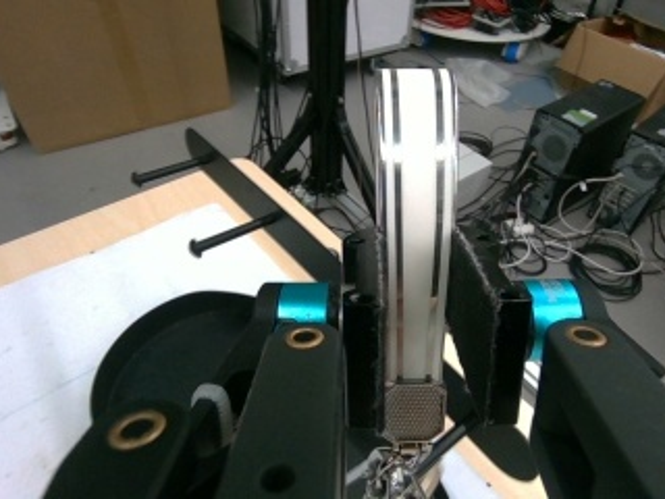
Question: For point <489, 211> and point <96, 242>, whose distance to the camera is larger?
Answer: Point <489, 211>

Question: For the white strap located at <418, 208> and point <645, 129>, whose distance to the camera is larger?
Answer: Point <645, 129>

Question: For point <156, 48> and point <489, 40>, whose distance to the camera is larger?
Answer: Point <489, 40>

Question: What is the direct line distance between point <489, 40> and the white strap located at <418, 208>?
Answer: Roughly 2572 mm

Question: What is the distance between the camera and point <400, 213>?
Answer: Roughly 92 mm

